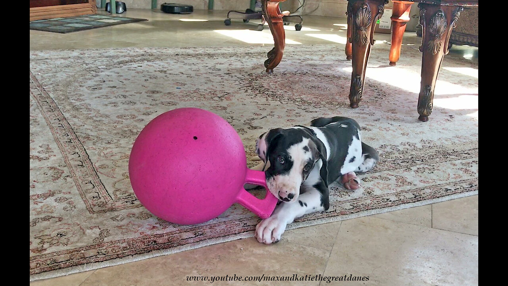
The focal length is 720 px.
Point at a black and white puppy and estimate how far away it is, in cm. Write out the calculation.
Location: (309, 168)
Endpoints: (254, 234), (356, 122)
Size in the image = √((356 - 254)² + (234 - 122)²) = 151 px
True size ≈ 41.2 cm
Depth = focal length × true size / size in the image = 720 × 41.2 / 151 = 196.5 cm
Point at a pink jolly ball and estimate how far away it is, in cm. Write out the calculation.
Location: (187, 166)
Endpoints: (139, 199), (236, 132)
Size in the image = √((236 - 139)² + (199 - 132)²) = 118 px
True size ≈ 29.6 cm
Depth = focal length × true size / size in the image = 720 × 29.6 / 118 = 180.6 cm
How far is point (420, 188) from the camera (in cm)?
217.5
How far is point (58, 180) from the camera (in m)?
2.086
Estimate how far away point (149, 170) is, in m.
1.792
